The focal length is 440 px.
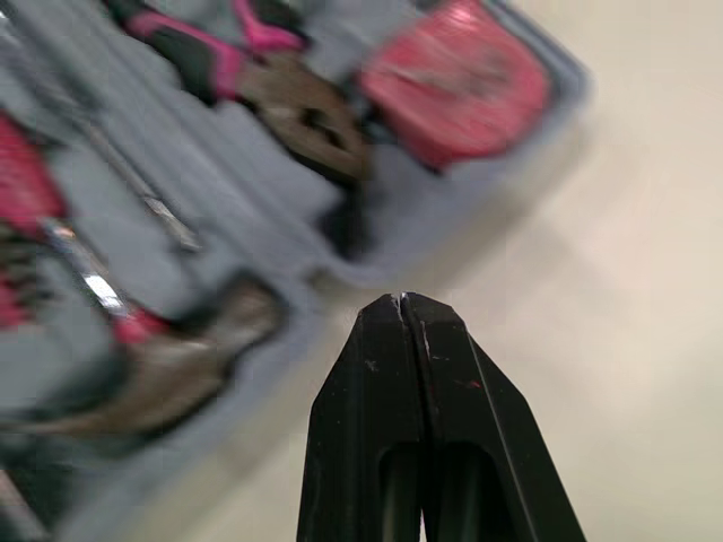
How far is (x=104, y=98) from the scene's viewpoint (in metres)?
0.158

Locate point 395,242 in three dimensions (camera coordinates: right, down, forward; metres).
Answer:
(0.011, -0.010, 0.140)

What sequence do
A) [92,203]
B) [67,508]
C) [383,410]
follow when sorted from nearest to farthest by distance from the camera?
[383,410], [67,508], [92,203]

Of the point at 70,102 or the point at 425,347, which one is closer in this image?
the point at 425,347

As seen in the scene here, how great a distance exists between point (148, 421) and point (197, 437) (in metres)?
0.015

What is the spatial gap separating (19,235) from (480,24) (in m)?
0.174

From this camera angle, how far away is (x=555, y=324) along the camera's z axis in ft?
0.488

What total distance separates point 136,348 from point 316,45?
0.403 feet

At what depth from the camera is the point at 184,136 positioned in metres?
0.151

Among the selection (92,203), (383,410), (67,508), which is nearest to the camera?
(383,410)

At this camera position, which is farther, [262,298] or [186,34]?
[186,34]

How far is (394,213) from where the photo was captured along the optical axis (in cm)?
14.4

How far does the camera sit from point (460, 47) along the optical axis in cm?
16.1

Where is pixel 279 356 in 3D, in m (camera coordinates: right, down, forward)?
(-0.024, 0.025, 0.132)

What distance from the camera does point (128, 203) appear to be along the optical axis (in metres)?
0.145

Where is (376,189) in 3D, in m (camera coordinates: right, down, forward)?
(0.006, -0.028, 0.148)

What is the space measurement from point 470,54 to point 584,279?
0.298 feet

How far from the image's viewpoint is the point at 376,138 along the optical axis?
0.158m

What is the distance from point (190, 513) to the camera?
13.1 centimetres

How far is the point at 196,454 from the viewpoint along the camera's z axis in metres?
0.125

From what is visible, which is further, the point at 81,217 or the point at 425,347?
the point at 81,217

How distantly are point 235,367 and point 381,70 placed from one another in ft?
0.366
